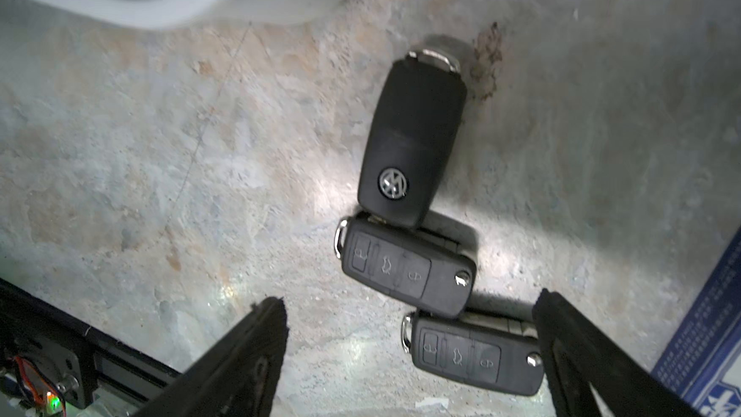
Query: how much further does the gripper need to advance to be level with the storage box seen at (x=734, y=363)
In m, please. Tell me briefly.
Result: Approx. 0.006 m.
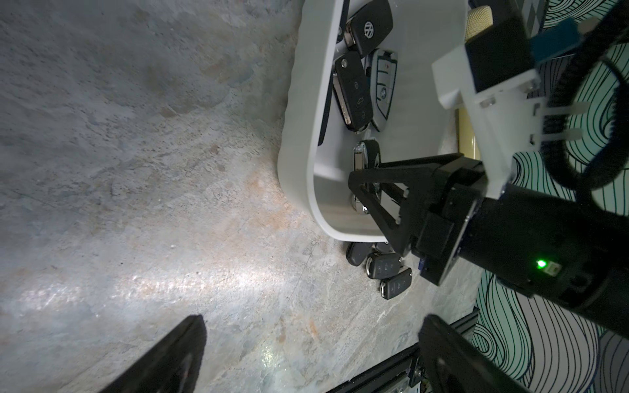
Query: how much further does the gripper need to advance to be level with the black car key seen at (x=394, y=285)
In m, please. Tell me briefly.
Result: Approx. 0.169 m.
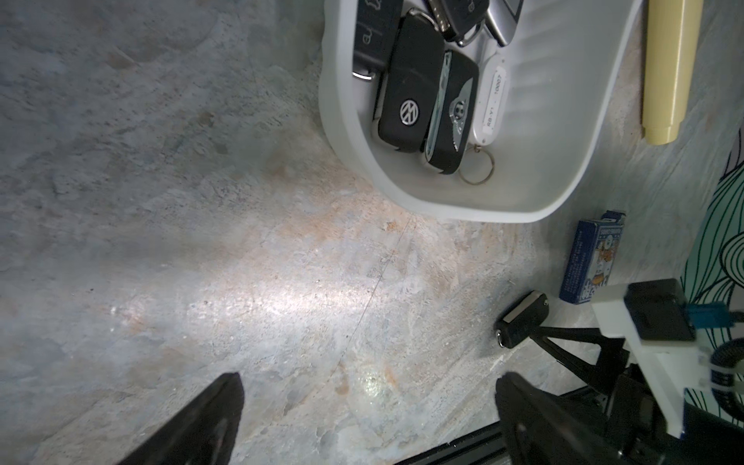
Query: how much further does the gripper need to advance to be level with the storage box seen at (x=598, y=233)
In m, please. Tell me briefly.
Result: Approx. 0.186 m.
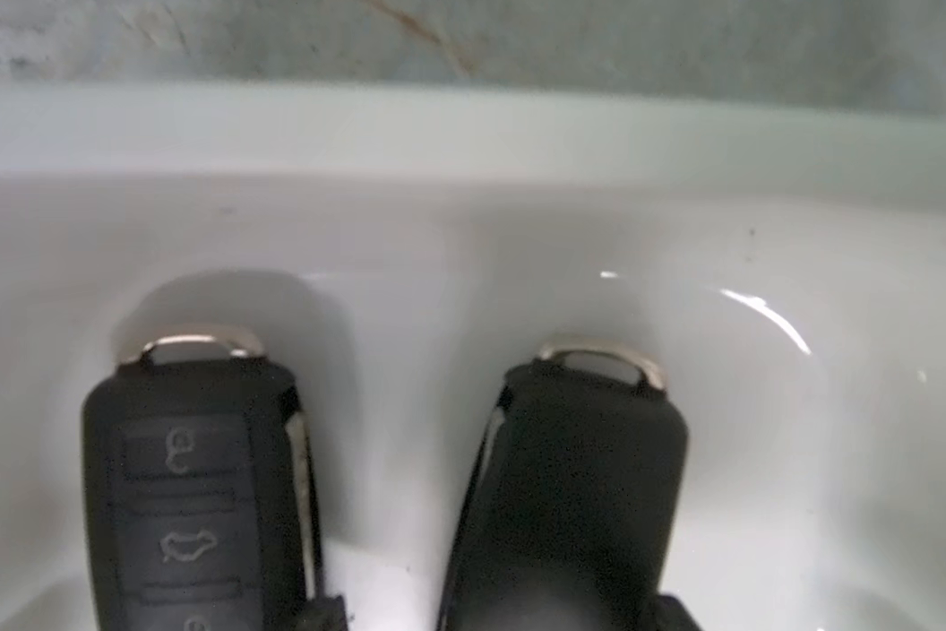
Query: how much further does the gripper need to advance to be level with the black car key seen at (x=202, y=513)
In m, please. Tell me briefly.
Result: Approx. 0.007 m.
